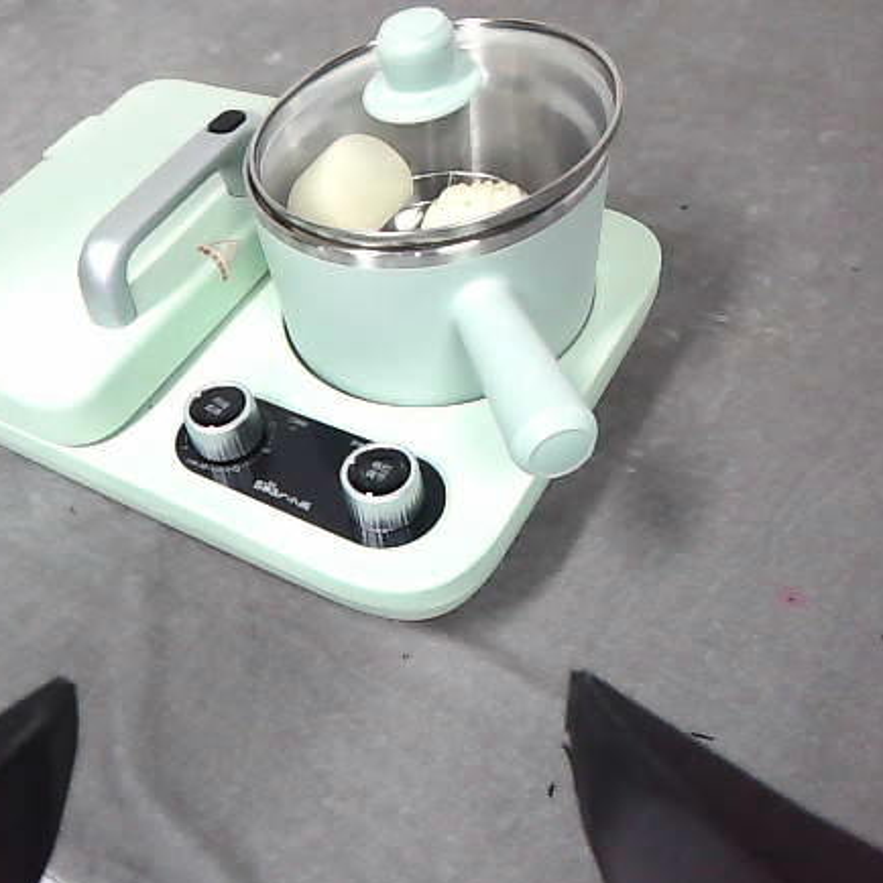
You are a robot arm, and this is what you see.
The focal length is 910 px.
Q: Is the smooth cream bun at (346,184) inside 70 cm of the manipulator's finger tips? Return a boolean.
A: True
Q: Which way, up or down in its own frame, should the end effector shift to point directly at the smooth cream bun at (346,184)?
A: Up
